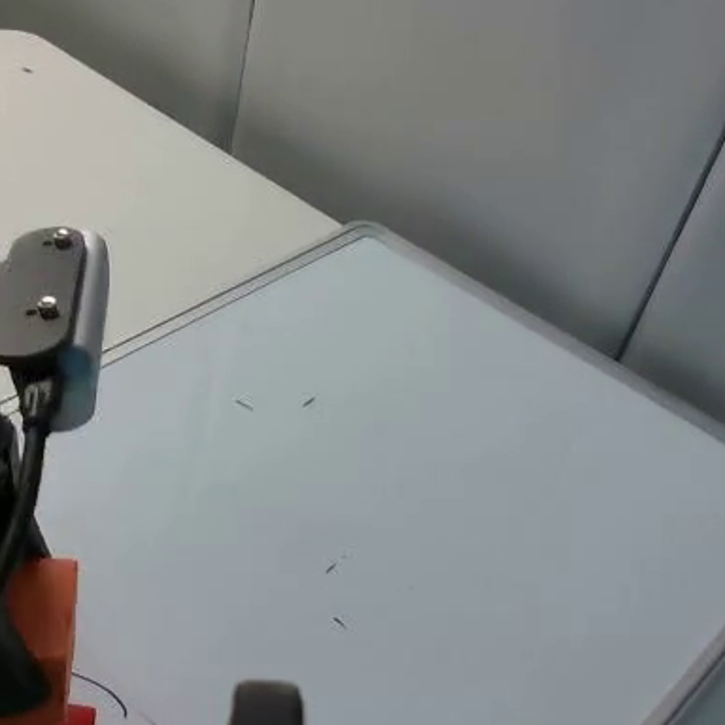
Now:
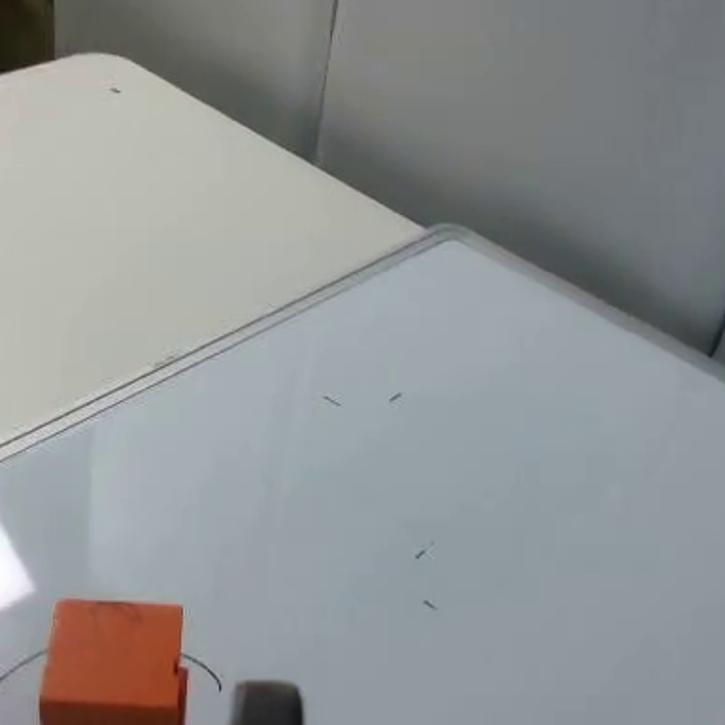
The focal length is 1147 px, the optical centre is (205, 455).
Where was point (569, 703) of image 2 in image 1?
[477, 723]
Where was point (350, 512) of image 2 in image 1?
[262, 524]
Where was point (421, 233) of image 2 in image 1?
[338, 229]
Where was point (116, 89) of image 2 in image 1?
[27, 69]
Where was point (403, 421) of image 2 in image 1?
[316, 429]
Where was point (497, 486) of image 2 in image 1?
[409, 496]
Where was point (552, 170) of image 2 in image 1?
[468, 171]
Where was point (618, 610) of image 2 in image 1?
[526, 626]
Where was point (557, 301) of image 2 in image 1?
[471, 303]
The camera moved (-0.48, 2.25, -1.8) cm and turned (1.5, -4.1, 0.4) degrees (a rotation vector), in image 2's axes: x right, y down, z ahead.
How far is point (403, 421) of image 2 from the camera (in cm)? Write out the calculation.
Match in image 1: (316, 429)
Lens distortion: small
With the camera's turn undone = (316, 429) rotated by (-1.5, 4.1, -0.4) degrees = (399, 458)
Shift in y = 458 - 421 = 37 px
Pixels from centre = 458 - 455 = 3 px
Depth = (focal length * move down - pixels from centre * move ahead) / shift = (1147 * 2.25 - 3 * (-1.8)) / 37 = (2580.75 - (-5.4)) / 37 = 2586.15 / 37 = 69.9 cm
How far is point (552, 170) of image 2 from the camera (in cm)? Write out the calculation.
Match in image 1: (468, 171)
Lens distortion: small
With the camera's turn undone = (468, 171) rotated by (-1.5, 4.1, -0.4) degrees = (552, 195)
Shift in y = 195 - 170 = 25 px
Pixels from centre = 195 - 455 = -260 px
Depth = (focal length * move down - pixels from centre * move ahead) / shift = (1147 * 2.25 - (-260) * (-1.8)) / 25 = (2580.75 - 468) / 25 = 2112.75 / 25 = 84.5 cm
